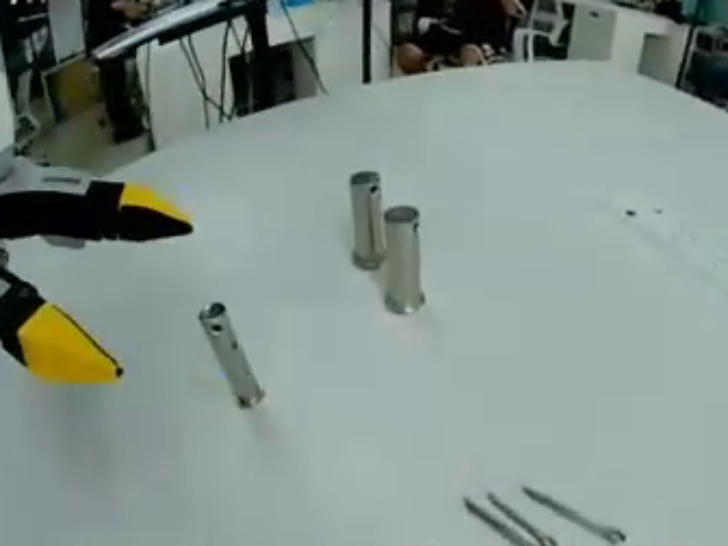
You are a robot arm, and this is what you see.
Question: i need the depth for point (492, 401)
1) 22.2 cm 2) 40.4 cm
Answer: 1

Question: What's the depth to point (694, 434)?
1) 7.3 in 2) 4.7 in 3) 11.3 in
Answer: 1

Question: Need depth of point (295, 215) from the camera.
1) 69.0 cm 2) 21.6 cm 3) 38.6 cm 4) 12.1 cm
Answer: 3

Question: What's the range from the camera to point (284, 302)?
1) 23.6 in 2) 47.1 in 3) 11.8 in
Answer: 3

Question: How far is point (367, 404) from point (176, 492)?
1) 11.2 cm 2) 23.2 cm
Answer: 1

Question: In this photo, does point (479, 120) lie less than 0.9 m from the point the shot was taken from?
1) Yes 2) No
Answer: 1

